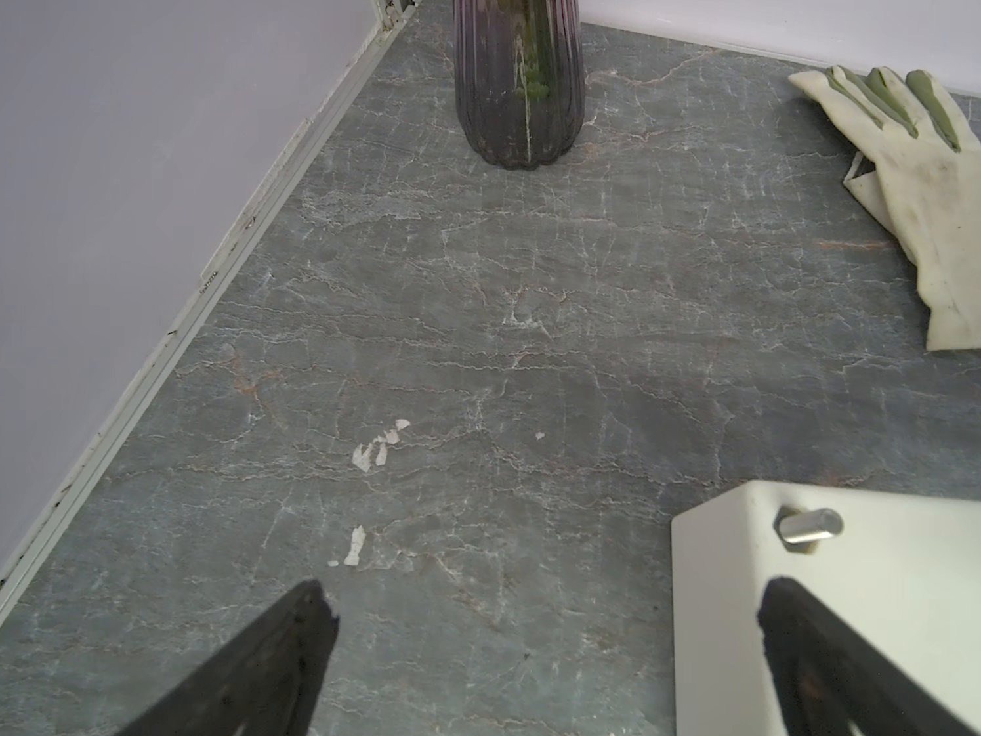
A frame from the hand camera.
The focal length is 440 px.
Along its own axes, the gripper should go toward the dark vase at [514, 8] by 1.3cm to the left and 14.6cm up.
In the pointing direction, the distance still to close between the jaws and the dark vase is 28.1cm.
